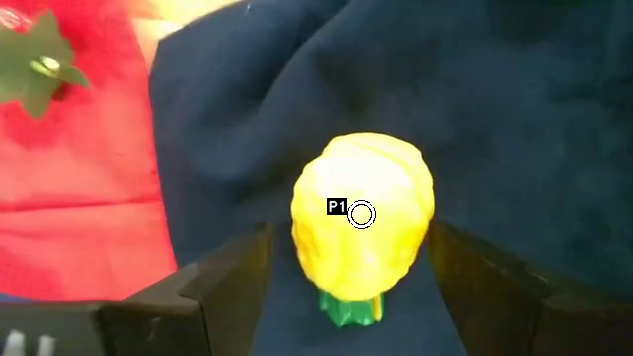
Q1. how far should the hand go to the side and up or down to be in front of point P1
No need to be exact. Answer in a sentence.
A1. You'd go 0.00 m to the right and 0.01 m up.

